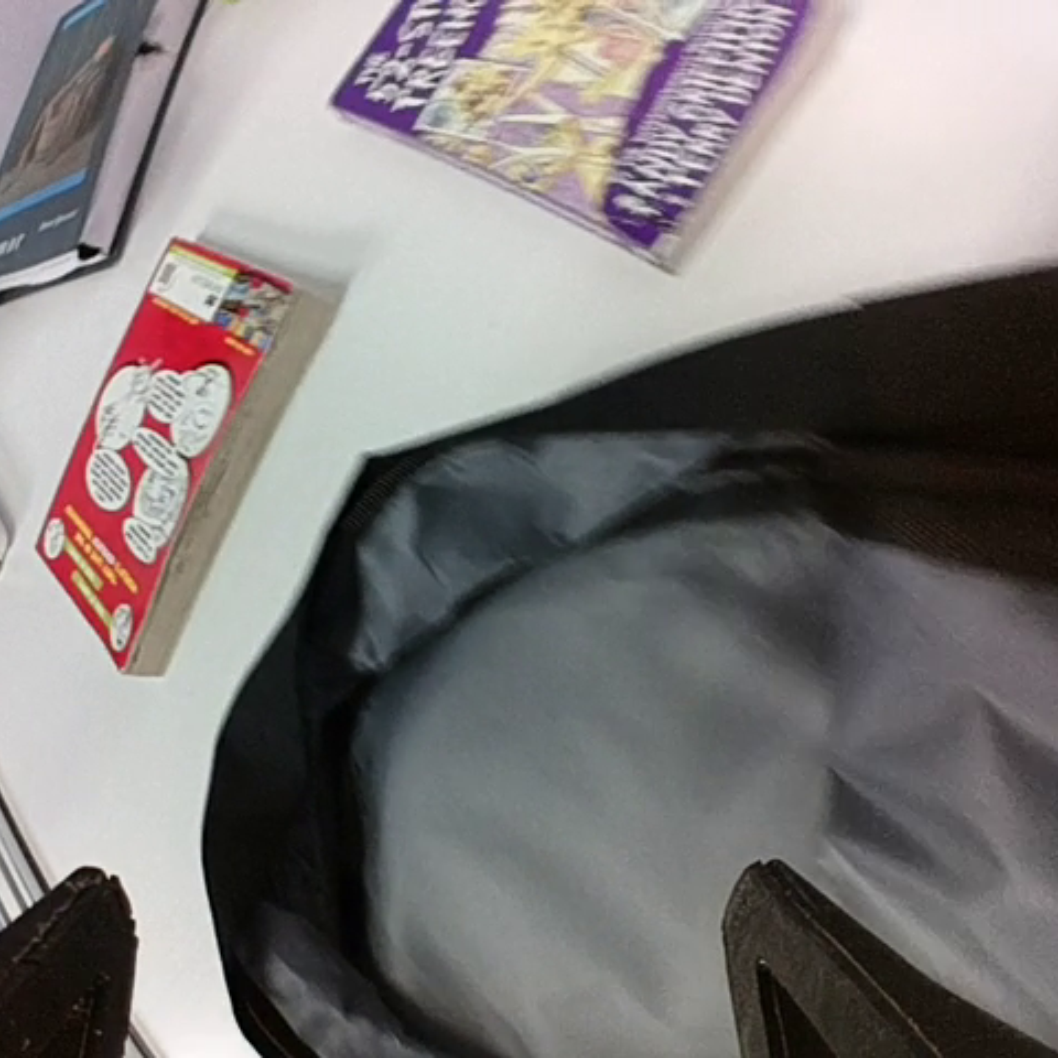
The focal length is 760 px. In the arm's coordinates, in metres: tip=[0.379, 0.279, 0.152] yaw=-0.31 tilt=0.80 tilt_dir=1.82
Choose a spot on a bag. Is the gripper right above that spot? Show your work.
Bag: pixel (796, 596)
Spot straight below the gripper: (665, 778)
Offset right in the picture: about 0.041 m
Offset up in the picture: about 0.051 m
Picture right, in the arm's axes = (cos(yaw), sin(yaw)) = (cos(-0.31), sin(-0.31)) = (0.952, -0.305)
Picture up, in the arm's axes = (-sin(yaw), cos(yaw)) = (0.305, 0.952)
Move = offset right * picture right + offset up * picture up = 0.041 * (0.952, -0.305) + 0.051 * (0.305, 0.952) = (0.055, 0.036) m
Target = tip + move = (0.379, 0.279) + (0.055, 0.036) = (0.434, 0.315) m
Distance to move = sqrt(0.055^2 + 0.036^2) = 0.066 m
Lined up (within 0.02 m)? 0.066 >= 0.02, so no
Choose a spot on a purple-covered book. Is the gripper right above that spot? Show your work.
Purple-covered book: pixel (607, 109)
Spot straight below the gripper: (665, 778)
Offset right in the picture: about 0.002 m
Offset up in the picture: about 0.234 m
Picture right, in the arm's axes = (cos(yaw), sin(yaw)) = (cos(-0.31), sin(-0.31)) = (0.952, -0.305)
Picture up, in the arm's axes = (-sin(yaw), cos(yaw)) = (0.305, 0.952)
Move = offset right * picture right + offset up * picture up = 0.002 * (0.952, -0.305) + 0.234 * (0.305, 0.952) = (0.073, 0.222) m
Target = tip + move = (0.379, 0.279) + (0.073, 0.222) = (0.452, 0.501) m
Distance to move = sqrt(0.073^2 + 0.222^2) = 0.234 m
Lined up (within 0.02 m)? 0.234 >= 0.02, so no
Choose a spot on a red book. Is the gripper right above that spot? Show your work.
Red book: pixel (219, 347)
Spot straight below the gripper: (665, 778)
Offset right in the picture: about -0.191 m
Offset up in the picture: about 0.181 m
Picture right, in the arm's axes = (cos(yaw), sin(yaw)) = (cos(-0.31), sin(-0.31)) = (0.952, -0.305)
Picture up, in the arm's axes = (-sin(yaw), cos(yaw)) = (0.305, 0.952)
Move = offset right * picture right + offset up * picture up = -0.191 * (0.952, -0.305) + 0.181 * (0.305, 0.952) = (-0.127, 0.231) m
Target = tip + move = (0.379, 0.279) + (-0.127, 0.231) = (0.252, 0.510) m
Distance to move = sqrt((-0.127)^2 + 0.231^2) = 0.264 m
Lined up (within 0.02 m)? 0.264 >= 0.02, so no
